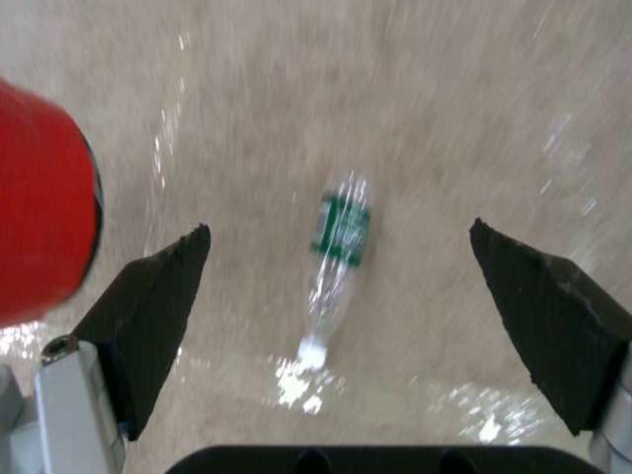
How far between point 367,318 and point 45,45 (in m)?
0.772

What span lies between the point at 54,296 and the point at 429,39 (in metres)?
0.501

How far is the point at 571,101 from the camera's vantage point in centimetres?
37.7

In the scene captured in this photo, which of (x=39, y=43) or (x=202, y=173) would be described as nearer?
(x=202, y=173)

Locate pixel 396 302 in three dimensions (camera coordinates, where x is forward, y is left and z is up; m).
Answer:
(0.389, -0.095, -0.059)

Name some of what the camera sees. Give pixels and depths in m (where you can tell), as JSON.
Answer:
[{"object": "bottle", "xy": [329, 290], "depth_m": 0.413}, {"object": "trash bin", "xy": [39, 210]}]

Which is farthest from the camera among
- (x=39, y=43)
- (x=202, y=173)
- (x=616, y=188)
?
(x=39, y=43)

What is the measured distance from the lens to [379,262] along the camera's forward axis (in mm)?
402

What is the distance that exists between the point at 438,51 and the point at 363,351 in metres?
0.312

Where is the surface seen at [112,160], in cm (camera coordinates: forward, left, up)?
(54.8, 35.2, 10.0)

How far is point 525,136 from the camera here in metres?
0.383

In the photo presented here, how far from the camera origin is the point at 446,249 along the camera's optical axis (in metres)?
0.384

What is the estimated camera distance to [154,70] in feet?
1.844

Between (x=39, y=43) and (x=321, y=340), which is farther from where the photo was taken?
(x=39, y=43)

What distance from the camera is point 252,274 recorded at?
44.4cm

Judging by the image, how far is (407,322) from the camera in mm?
382

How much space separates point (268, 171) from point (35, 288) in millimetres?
278

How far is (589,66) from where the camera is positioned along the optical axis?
379 millimetres
